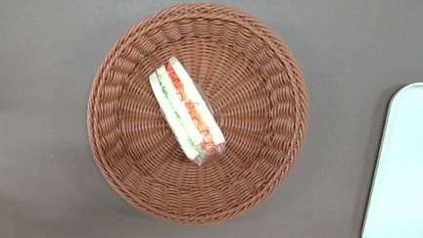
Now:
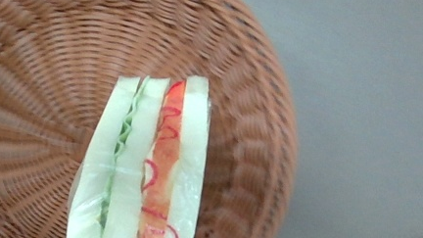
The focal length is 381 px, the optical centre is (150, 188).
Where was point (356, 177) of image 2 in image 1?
[338, 71]
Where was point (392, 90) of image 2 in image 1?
[335, 17]
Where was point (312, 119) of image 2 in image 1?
[300, 51]
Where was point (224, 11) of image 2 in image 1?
[238, 20]
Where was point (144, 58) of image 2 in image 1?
[200, 59]
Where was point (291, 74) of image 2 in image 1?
[278, 33]
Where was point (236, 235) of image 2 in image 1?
[288, 128]
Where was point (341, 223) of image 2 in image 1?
[341, 100]
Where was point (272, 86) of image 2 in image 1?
[275, 44]
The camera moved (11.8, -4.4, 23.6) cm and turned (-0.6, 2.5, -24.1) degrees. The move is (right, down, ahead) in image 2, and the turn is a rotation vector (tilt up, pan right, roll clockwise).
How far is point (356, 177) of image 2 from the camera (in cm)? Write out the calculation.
Match in image 1: (338, 71)
Lens distortion: small
With the camera's turn undone = (338, 71) rotated by (0.6, -2.5, 24.1) degrees = (350, 151)
Disparity in y = 151 - 177 = -26 px
Pixels from centre = 151 - 188 = -37 px
Depth = (focal length * move down - pixels from centre * move ahead) / disparity = (381 * (-4.4) - (-37) * 23.6) / (-26) = (-1676.4 - (-873.2)) / (-26) = -803.2 / (-26) = 30.9 cm
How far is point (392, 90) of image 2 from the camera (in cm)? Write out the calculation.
Match in image 1: (335, 17)
Lens distortion: small
With the camera's turn undone = (335, 17) rotated by (0.6, -2.5, 24.1) degrees = (369, 102)
Disparity in x = 369 - 392 = -23 px
Pixels from centre = 369 - 150 = 219 px
Depth = (focal length * move right - pixels from centre * move ahead) / disparity = (381 * 11.8 - 219 * 23.6) / (-23) = (4495.8 - 5168.4) / (-23) = -672.6 / (-23) = 29.2 cm
